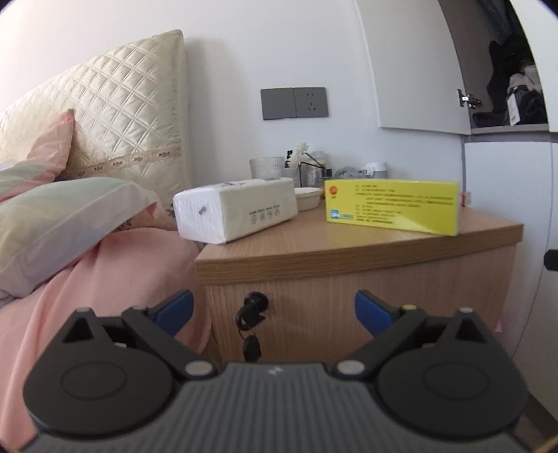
Relative to the white tissue pack, which way is the yellow printed box near (427, 206) in the photo: right or left?
Answer:
right
In terms of width, is the white tissue pack larger than 3.2 in? Yes or no?
Answer:
no
